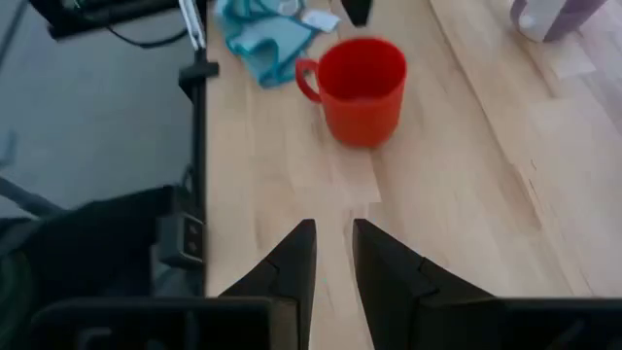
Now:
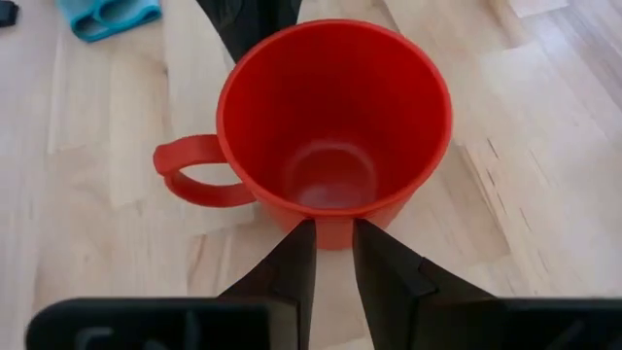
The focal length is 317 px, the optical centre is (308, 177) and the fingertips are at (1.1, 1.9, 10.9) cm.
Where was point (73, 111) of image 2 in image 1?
[263, 133]
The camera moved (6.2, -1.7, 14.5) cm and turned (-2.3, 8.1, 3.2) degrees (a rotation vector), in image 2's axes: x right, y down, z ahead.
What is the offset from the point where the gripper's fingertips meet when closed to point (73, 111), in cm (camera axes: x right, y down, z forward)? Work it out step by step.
Match in image 1: (263, 133)
Lens distortion: small
With the camera's turn undone = (263, 133) rotated by (2.3, -8.1, -3.2) degrees = (213, 122)
Disparity in x = 213 - 73 = 140 px
Pixels from centre = 213 - 308 = -95 px
Depth = (focal length * move right - pixels from centre * move ahead) / disparity = (317 * 6.2 - (-95) * 14.5) / 140 = (1965.4 - (-1377.5)) / 140 = 3342.9 / 140 = 23.9 cm
Right of the camera ~ -18.0 cm
Down from the camera ~ -5.0 cm
Offset = (right, down, depth) - fingertips = (-18.0, -5.0, 23.9) - (1.1, 1.9, 10.9) = (-19.1, -6.9, 13.0) cm
Would closing now pinch that exact spot? no
